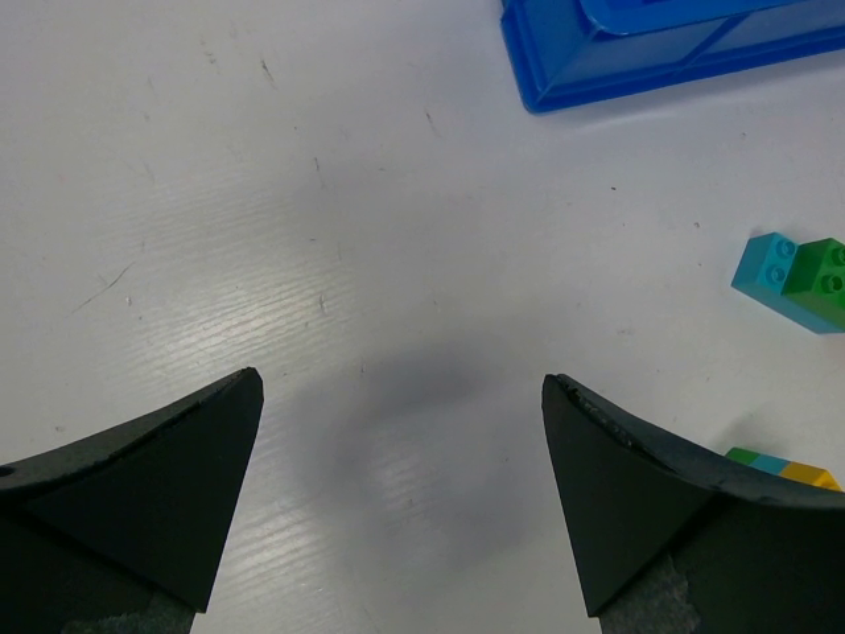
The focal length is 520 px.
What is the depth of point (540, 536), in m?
0.27
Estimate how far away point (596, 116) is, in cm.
28.6
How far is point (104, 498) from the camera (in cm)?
7.8
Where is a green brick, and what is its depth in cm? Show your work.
Position in the image: (813, 284)
Opposite edges: (813, 242), (813, 312)
Span in the image = 312 − 242 = 70 px
True span ≈ 3.7 cm
Distance = focal length × true span ÷ span in the image = 520 × 3.7 ÷ 70 = 27.5 cm
